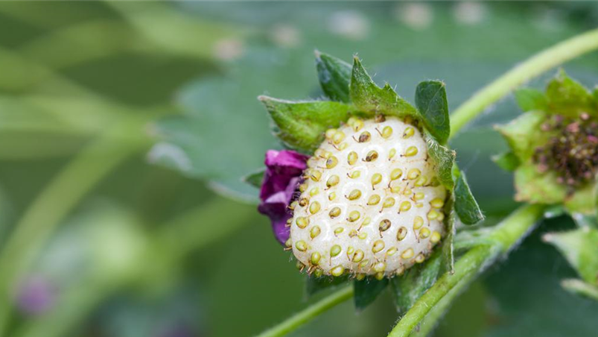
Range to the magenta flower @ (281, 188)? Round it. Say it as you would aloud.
Fifteen centimetres

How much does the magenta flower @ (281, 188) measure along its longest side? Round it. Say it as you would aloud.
One centimetre

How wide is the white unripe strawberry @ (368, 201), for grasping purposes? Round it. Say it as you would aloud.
Two centimetres

